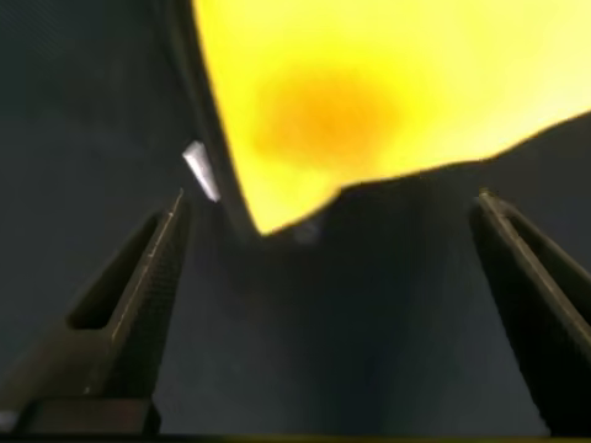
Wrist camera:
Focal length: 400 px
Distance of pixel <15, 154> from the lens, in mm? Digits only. 158
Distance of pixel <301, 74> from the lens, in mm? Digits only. 153
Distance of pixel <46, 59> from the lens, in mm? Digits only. 150
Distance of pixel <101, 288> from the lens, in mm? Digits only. 85
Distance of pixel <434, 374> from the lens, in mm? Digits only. 261
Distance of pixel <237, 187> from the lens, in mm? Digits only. 186
